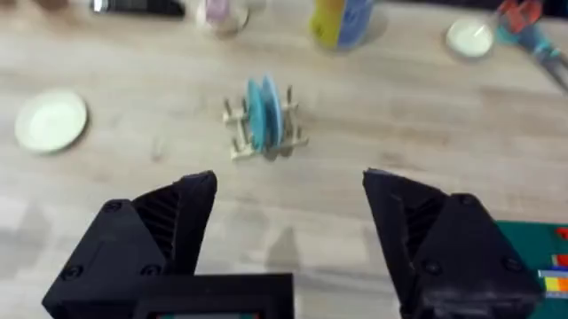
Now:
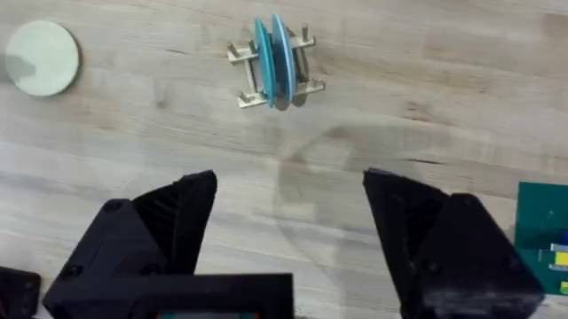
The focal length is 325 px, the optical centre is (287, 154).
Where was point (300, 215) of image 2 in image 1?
[290, 263]
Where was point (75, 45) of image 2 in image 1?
[85, 110]
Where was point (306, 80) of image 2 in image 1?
[292, 134]
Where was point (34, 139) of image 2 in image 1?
[23, 193]
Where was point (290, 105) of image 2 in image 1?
[278, 155]
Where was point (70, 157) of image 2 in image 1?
[57, 210]
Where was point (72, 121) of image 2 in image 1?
[67, 175]
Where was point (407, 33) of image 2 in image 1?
[374, 100]
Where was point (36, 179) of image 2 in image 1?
[14, 234]
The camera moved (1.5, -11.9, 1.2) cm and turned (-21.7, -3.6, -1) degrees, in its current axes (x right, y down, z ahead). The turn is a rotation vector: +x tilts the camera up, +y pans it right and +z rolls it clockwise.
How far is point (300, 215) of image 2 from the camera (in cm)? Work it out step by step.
Match in image 1: (290, 263)
Lens distortion: small
Without the rotation = (290, 263) rotated by (21.7, 3.6, 1) degrees = (309, 136)
Shift in y = 136 − 215 = -79 px
Pixels from centre = 136 − 154 = -18 px
Depth = (focal length × move down − pixels from centre × move ahead) / shift = (325 × (-11.9) − (-18) × 1.2) / (-79) = (-3867.5 − (-21.6)) / (-79) = -3845.9 / (-79) = 48.7 cm
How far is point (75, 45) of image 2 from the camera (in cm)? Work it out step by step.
Match in image 1: (85, 110)
Lens distortion: small
Without the rotation = (85, 110) rotated by (21.7, 3.6, 1) degrees = (89, -28)
Shift in y = -28 − 45 = -73 px
Pixels from centre = -28 − 154 = -182 px
Depth = (focal length × move down − pixels from centre × move ahead) / shift = (325 × (-11.9) − (-182) × 1.2) / (-73) = (-3867.5 − (-218.4)) / (-73) = -3649.1 / (-73) = 50.0 cm
